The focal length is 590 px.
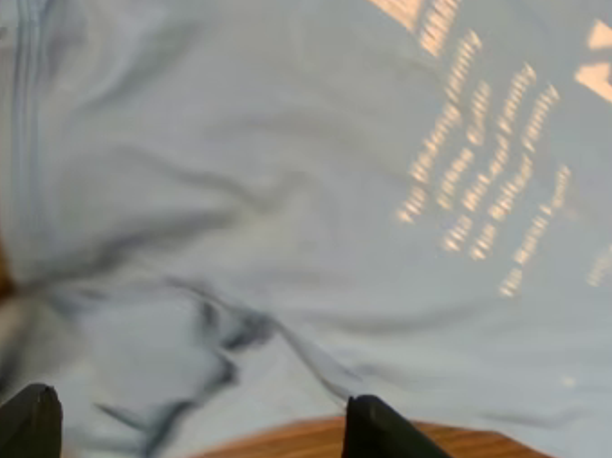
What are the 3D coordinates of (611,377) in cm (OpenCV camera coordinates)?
(20.4, 10.1, 44.1)

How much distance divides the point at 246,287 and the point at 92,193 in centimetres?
9.3

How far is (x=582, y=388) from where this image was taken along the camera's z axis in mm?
431

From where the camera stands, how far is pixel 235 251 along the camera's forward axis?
0.296 metres

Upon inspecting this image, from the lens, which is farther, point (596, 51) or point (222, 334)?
point (596, 51)

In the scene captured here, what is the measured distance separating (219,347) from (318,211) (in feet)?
0.287

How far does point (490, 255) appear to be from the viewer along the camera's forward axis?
369 millimetres

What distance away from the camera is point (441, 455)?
0.246ft

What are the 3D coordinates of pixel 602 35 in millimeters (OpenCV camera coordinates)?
(169, -113, 367)

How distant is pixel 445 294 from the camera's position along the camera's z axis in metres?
0.362

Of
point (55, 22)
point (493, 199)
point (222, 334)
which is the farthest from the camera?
point (493, 199)

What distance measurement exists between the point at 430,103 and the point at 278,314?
139 millimetres

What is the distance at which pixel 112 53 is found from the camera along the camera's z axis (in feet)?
0.814

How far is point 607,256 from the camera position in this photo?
41.2 centimetres

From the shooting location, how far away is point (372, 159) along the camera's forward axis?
1.047 ft

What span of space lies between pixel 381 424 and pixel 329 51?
240mm

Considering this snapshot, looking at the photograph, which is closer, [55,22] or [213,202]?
[55,22]

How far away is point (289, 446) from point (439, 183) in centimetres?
17.0

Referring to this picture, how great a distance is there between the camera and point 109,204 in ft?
0.861

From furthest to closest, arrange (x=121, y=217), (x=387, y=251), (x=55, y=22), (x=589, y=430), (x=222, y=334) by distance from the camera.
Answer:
(x=589, y=430) > (x=387, y=251) > (x=222, y=334) > (x=121, y=217) > (x=55, y=22)

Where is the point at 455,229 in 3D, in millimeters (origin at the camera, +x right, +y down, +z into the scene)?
(83, 0, 354)

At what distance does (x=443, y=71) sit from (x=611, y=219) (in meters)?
0.162

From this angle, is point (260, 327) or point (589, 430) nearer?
point (260, 327)
